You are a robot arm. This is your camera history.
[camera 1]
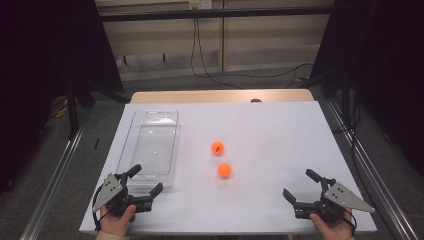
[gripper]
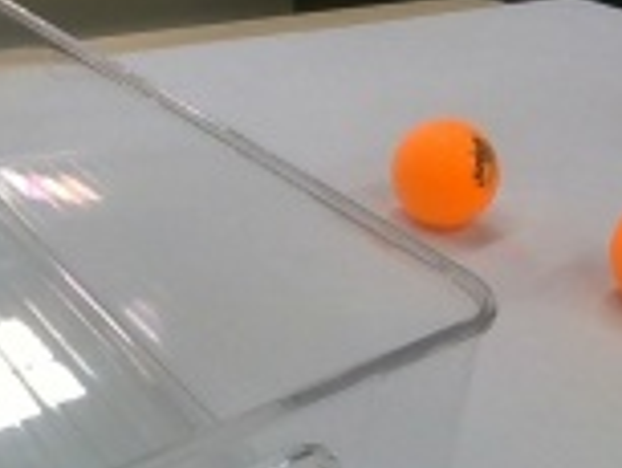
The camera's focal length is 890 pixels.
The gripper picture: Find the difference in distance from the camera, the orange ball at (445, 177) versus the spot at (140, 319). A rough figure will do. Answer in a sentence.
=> Seen from the camera, the orange ball at (445, 177) lies further off than the spot at (140, 319) by about 7 cm.
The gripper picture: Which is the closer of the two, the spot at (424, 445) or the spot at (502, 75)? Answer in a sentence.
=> Of the spot at (424, 445) and the spot at (502, 75), the lower depth value goes to the spot at (424, 445).
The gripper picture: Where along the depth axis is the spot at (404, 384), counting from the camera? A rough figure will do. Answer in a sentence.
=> The depth of the spot at (404, 384) is 13 cm.
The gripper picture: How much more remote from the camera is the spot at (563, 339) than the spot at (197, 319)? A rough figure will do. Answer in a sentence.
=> The depth gap between the spot at (197, 319) and the farther spot at (563, 339) is 6 cm.
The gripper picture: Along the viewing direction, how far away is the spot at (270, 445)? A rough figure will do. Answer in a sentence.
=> Looking through the camera, the spot at (270, 445) is about 11 cm away.
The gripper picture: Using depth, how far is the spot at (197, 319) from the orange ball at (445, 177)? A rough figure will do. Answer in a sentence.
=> The segment joining the spot at (197, 319) and the orange ball at (445, 177) has a length of 13 cm.
